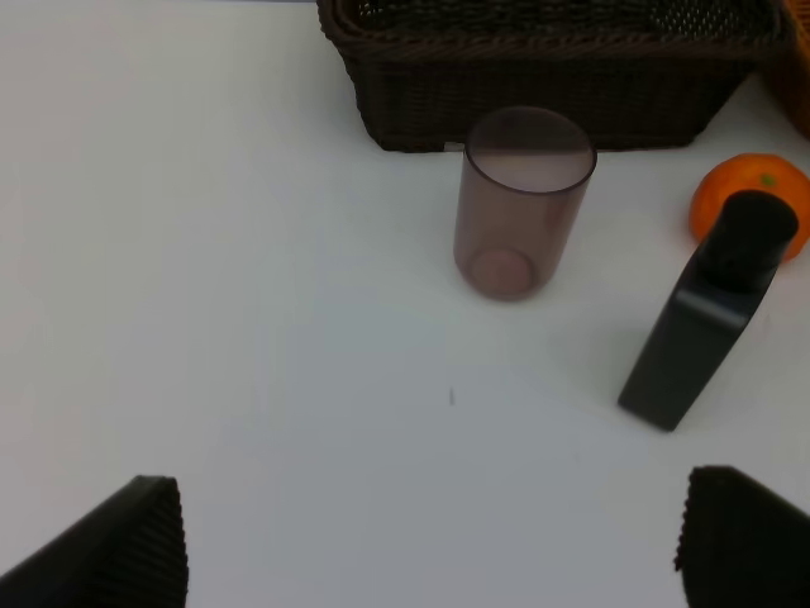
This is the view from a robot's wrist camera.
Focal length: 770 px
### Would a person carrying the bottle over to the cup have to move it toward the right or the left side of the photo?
Left.

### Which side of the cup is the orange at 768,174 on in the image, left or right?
Right.

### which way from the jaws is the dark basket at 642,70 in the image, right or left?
Right.

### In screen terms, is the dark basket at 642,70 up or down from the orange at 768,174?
Up.

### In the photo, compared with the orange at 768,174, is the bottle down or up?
Down.

